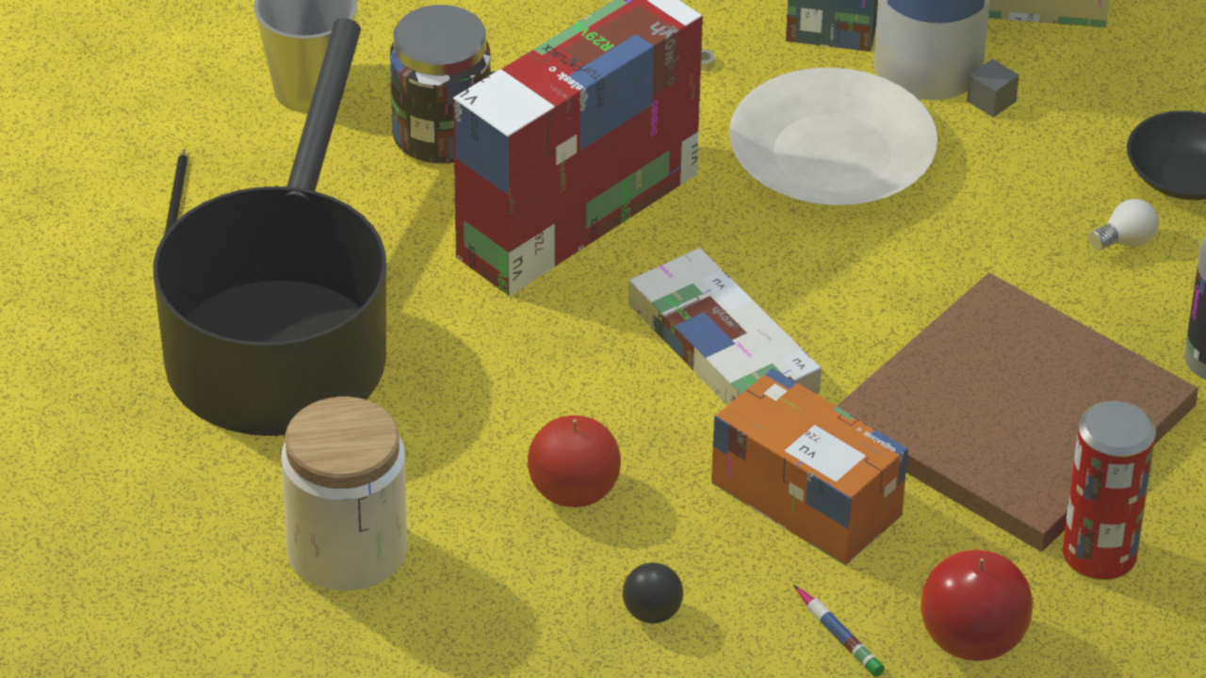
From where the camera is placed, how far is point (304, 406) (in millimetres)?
3013

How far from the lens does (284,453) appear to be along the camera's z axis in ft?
9.44

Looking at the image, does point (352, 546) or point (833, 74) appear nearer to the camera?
point (352, 546)

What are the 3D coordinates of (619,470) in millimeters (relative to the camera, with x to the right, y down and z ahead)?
(12, 94, 2967)

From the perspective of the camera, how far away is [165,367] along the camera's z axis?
10.067ft

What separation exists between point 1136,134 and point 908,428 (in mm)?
378

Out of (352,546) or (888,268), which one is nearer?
(352,546)

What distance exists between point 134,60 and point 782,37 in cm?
52.3

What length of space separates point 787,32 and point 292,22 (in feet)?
1.31

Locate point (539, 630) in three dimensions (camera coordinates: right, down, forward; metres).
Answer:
(-0.044, 0.204, 2.896)

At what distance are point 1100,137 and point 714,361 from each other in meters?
0.42

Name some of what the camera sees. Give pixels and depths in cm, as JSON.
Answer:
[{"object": "nut", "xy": [708, 60], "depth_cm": 332.7}, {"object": "cup", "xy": [298, 43], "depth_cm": 322.4}]

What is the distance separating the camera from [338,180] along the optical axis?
127.22 inches

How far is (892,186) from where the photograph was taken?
10.524ft

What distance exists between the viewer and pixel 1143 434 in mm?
2853

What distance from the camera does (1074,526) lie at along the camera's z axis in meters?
2.91

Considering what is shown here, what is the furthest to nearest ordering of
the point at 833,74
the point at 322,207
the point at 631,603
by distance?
the point at 833,74 > the point at 322,207 > the point at 631,603

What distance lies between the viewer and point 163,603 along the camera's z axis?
114.58 inches
